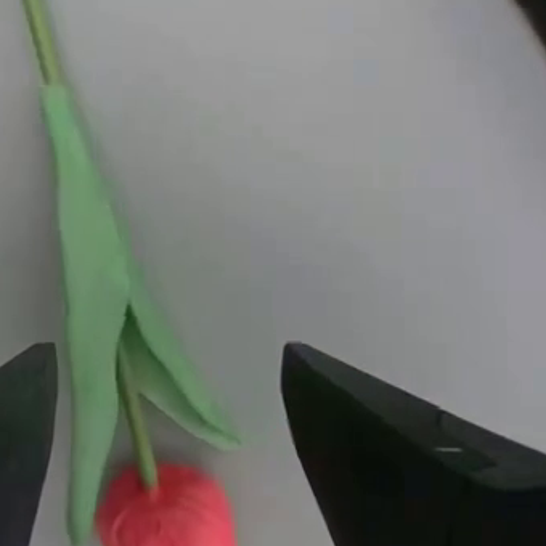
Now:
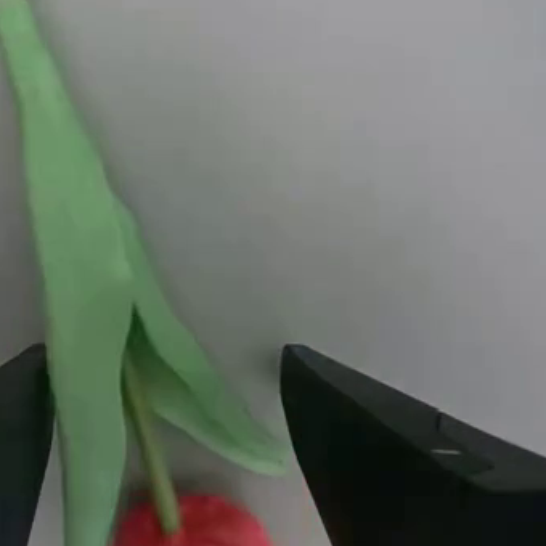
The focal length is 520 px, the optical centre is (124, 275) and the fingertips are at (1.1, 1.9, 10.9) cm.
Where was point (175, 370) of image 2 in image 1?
[161, 361]
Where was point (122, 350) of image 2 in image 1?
[117, 343]
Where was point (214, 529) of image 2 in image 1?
[184, 487]
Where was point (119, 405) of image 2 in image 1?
[114, 390]
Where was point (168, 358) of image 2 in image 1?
[156, 351]
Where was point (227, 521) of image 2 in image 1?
[193, 480]
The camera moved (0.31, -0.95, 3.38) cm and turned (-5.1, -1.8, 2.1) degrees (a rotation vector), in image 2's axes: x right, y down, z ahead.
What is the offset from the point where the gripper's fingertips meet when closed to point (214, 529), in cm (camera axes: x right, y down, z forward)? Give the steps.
In image 1: (184, 487)
Lens distortion: small
Without the rotation = (184, 487) rotated by (5.1, 1.8, -2.1) degrees = (205, 433)
Disparity in y = 433 - 529 = -96 px
Pixels from centre = 433 - 275 = 158 px
Depth = (focal length * move down - pixels from centre * move ahead) / disparity = (520 * (-0.95) - 158 * 3.38) / (-96) = (-494 - 534.04) / (-96) = -1028.04 / (-96) = 10.7 cm
Right of the camera = (x - centre x) * depth / focal length = (214 - 124) * 10.7 / 520 = 1.9 cm
Down from the camera = (y - centre y) * depth / focal length = (529 - 275) * 10.7 / 520 = 5.2 cm
Offset = (right, down, depth) - fingertips = (1.9, 5.2, 10.7) - (1.1, 1.9, 10.9) = (0.8, 3.3, -0.2) cm
Between the fingers? no
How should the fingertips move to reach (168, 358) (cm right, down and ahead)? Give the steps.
In image 1: (156, 351)
Lens distortion: small
Without the rotation = (156, 351) rotated by (5.1, 1.8, -2.1) degrees = (174, 303)
Disparity in y = 303 - 358 = -55 px
Pixels from centre = 303 - 275 = 28 px
Depth = (focal length * move down - pixels from centre * move ahead) / disparity = (520 * (-0.95) - 28 * 3.38) / (-55) = (-494 - 94.64) / (-55) = -588.64 / (-55) = 10.7 cm
Right of the camera = (x - centre x) * depth / focal length = (168 - 124) * 10.7 / 520 = 0.9 cm
Down from the camera = (y - centre y) * depth / focal length = (358 - 275) * 10.7 / 520 = 1.7 cm
Offset = (right, down, depth) - fingertips = (0.9, 1.7, 10.7) - (1.1, 1.9, 10.9) = (-0.2, -0.2, -0.2) cm
Between the fingers? yes
